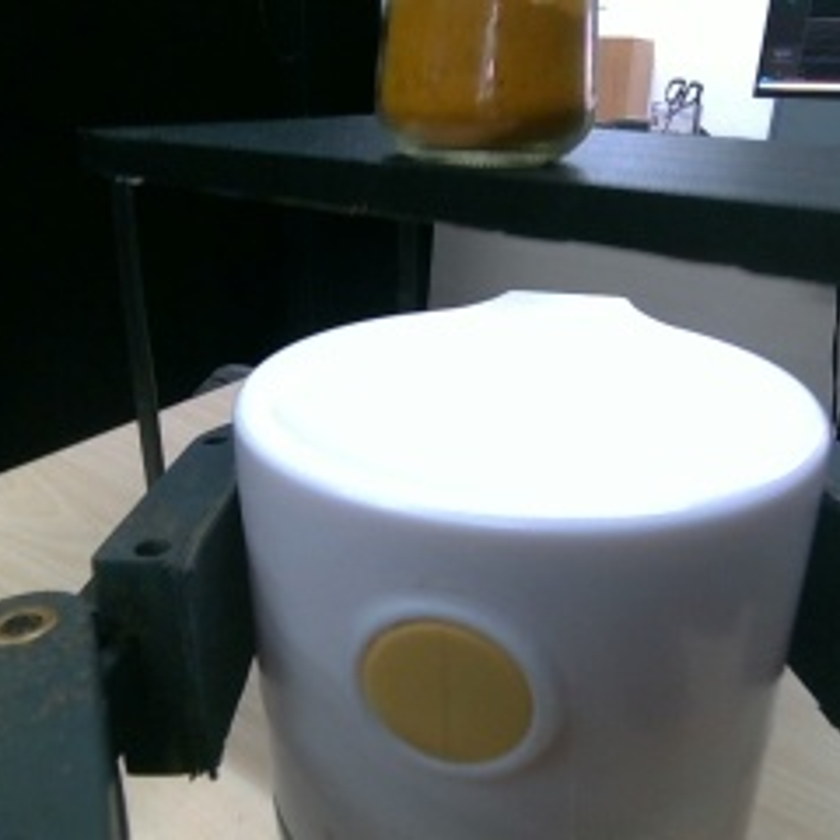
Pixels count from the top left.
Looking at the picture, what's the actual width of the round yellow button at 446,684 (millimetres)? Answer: 14 mm
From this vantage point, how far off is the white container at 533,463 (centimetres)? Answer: 6.5 cm
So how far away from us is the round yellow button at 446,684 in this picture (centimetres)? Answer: 6.2 cm
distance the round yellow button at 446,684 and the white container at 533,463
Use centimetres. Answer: 2.0 cm
